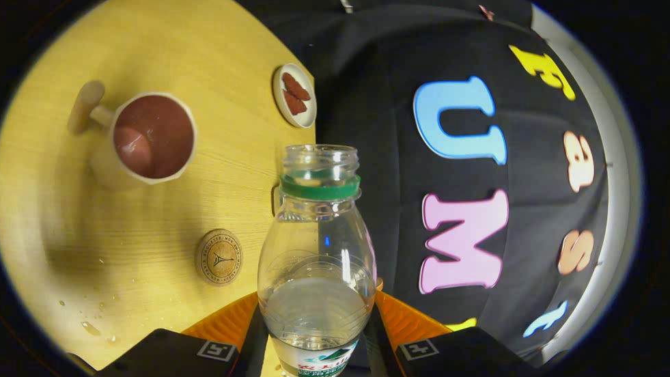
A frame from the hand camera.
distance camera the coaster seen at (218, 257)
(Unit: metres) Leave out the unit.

0.292

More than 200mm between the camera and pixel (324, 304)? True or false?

False.

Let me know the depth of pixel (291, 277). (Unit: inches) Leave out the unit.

3.6

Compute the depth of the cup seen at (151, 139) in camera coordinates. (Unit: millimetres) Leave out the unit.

170

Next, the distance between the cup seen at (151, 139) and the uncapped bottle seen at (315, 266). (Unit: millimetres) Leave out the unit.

221

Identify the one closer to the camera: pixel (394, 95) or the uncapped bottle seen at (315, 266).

uncapped bottle seen at (315, 266)

